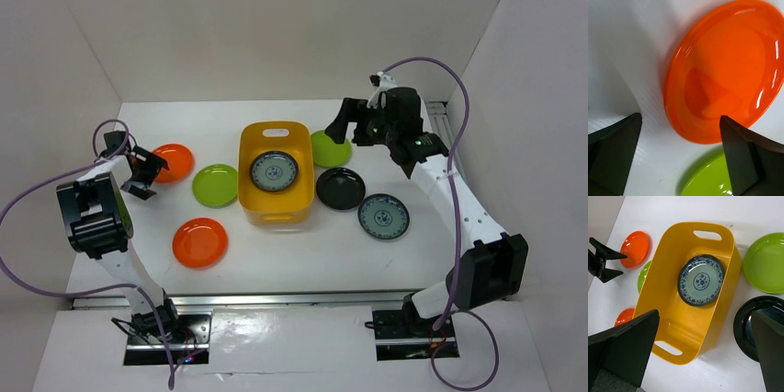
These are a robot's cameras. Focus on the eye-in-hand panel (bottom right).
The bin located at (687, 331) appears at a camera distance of 46 cm.
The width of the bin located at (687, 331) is 23 cm.
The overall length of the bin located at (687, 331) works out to 32 cm.
